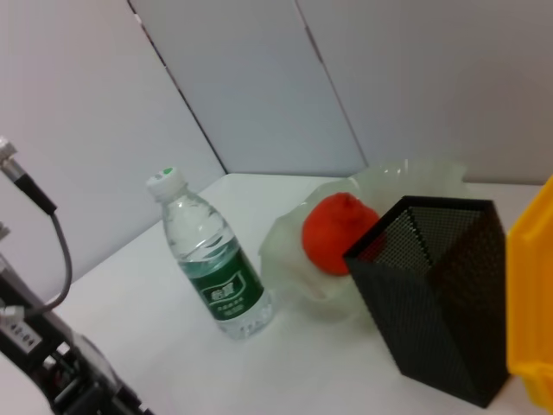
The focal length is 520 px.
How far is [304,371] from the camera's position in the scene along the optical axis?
437 mm

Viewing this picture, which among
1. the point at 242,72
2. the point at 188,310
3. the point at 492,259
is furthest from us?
the point at 242,72

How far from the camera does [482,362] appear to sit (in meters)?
0.327

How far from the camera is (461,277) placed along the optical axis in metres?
0.308

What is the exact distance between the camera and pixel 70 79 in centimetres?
87.2

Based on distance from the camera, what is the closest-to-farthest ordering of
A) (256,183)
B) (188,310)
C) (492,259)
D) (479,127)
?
(492,259), (479,127), (188,310), (256,183)

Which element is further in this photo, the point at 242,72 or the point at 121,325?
the point at 242,72

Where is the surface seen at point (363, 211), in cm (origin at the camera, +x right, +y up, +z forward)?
(8.0, -0.2, 51.6)

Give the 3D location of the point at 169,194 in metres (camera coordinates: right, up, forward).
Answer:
(-0.100, 0.012, 0.464)

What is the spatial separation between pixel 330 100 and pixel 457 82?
0.640 ft

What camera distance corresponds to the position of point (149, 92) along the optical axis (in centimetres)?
94.8

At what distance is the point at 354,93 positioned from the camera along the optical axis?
636mm

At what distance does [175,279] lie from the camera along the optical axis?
716 mm

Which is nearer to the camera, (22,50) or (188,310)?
(188,310)

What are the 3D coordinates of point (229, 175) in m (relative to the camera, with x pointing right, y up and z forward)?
(-0.104, 0.065, 1.024)

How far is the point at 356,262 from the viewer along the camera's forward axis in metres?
0.334

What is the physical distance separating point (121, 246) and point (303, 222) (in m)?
0.507

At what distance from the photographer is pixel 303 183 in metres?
0.805

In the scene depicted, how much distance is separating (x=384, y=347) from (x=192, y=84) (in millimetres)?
656

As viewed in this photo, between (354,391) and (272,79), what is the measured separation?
47.9 centimetres

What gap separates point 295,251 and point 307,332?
0.321ft

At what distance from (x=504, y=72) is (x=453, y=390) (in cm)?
28.7

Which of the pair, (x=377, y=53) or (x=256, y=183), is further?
(x=256, y=183)
